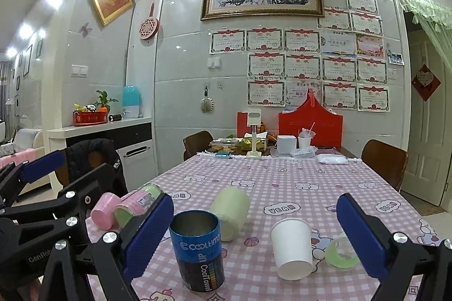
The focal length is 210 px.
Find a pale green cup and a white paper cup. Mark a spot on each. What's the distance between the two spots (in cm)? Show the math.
Pale green cup: at (232, 211), depth ≈ 36.0 cm
White paper cup: at (293, 249), depth ≈ 26.0 cm
Offset in the image plane ≈ 10.0 cm
Depth offset = 36.0 - 26.0 = 10.0 cm
Distance = √(offset in the image plane² + depth offset²) = √(10.0² + 10.0²) = 14.1 cm
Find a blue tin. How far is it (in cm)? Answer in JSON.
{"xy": [198, 251], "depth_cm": 20.7}
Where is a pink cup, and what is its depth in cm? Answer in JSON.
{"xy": [105, 211], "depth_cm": 32.1}
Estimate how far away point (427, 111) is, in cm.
165.9
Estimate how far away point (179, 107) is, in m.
1.58
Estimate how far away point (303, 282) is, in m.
0.25
